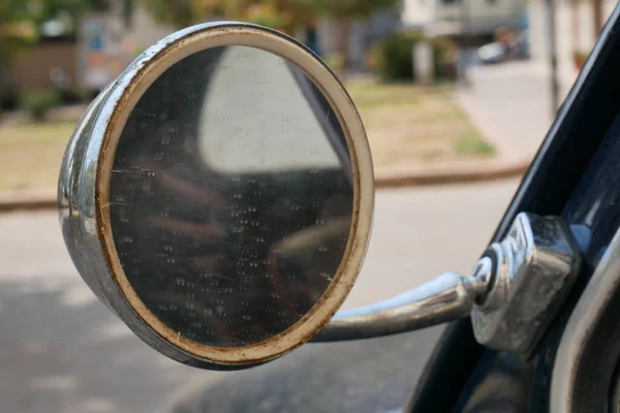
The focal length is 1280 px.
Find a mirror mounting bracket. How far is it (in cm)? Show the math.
Location: (485, 293)
Edges: (313, 341), (580, 260)
Apparent size = √((580 − 313)² + (341 − 260)²) = 279 px
True size ≈ 10.3 cm
Depth = focal length × true size ÷ apparent size = 1280 × 10.3 ÷ 279 = 47.3 cm
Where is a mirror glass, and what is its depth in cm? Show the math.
Location: (231, 195)
Edges: (223, 346), (238, 46)
Apparent size = √((238 − 223)² + (346 − 46)²) = 300 px
True size ≈ 10.6 cm
Depth = focal length × true size ÷ apparent size = 1280 × 10.6 ÷ 300 = 45.2 cm
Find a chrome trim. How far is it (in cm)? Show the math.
Location: (96, 186)
Edges: (158, 350), (233, 22)
Apparent size = √((233 − 158)² + (350 − 22)²) = 336 px
True size ≈ 11.2 cm
Depth = focal length × true size ÷ apparent size = 1280 × 11.2 ÷ 336 = 42.7 cm
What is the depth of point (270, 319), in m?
0.454
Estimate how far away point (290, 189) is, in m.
0.466
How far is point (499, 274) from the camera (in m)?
0.471
